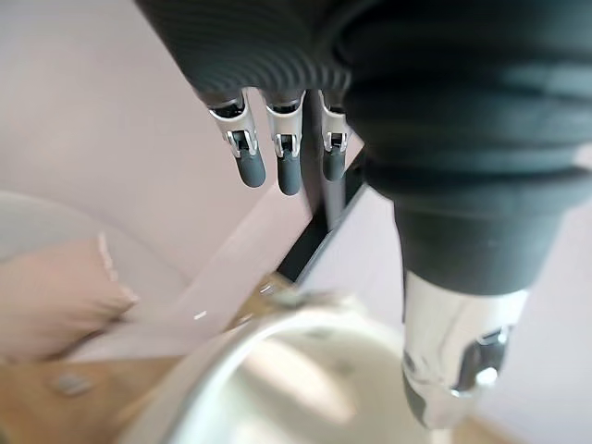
Q1. What's the camera's distance to point (278, 309)? Tell me briefly.
A1. Relative to the camera, point (278, 309) sits at a depth of 9 in.

Q2. Depth reading at point (405, 326)? Tell me briefly.
A2. Measured from the camera, point (405, 326) is 3 in away.

Q3. Seen from the camera, which is farther off, point (479, 325) or point (297, 348)? Tell me briefly.
A3. Between point (479, 325) and point (297, 348), the object deeper in the scene is point (297, 348).

Q4. how far between point (379, 153) and point (405, 326)
Tell me briefly.
A4. From point (379, 153) to point (405, 326) it is 2 in.

Q5. What's the camera depth reading for point (79, 204)? Tell me briefly.
A5. From the lens, point (79, 204) is about 33 in away.

Q6. From where the camera sits, does point (248, 349) lie nearer than point (379, 153)?
A6. No

Q7. Based on this photo, what's the distance between point (248, 349) and point (278, 309)? Tell me briefly.
A7. The real-world distance between point (248, 349) and point (278, 309) is approximately 4 in.

Q8. Point (297, 348) to point (479, 325), how far? Tell me briefly.
A8. As the crow flies, point (297, 348) to point (479, 325) is 5 in.

